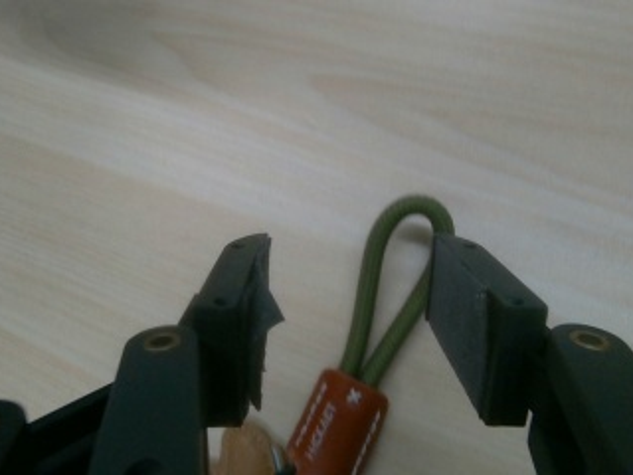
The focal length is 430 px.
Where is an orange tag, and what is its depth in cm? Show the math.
Position in the image: (341, 422)
Edges: (303, 415), (370, 446)
Apparent size = √((370 − 303)² + (446 − 415)²) = 74 px
Actual size ≈ 2.4 cm
Depth = focal length × actual size ÷ apparent size = 430 × 2.4 ÷ 74 = 13.9 cm
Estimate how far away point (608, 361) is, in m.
0.063
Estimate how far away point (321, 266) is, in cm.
16.6
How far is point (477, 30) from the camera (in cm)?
17.6
